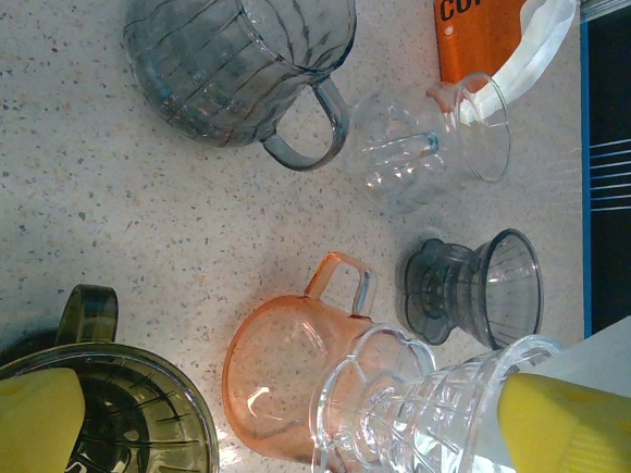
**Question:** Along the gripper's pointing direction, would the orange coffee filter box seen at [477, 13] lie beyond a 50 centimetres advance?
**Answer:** No.

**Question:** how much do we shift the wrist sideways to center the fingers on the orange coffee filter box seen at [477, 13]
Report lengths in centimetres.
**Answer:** That's 17.4 centimetres right.

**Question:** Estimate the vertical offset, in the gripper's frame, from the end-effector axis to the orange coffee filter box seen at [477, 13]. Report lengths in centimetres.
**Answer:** Move the gripper 8.2 centimetres up.

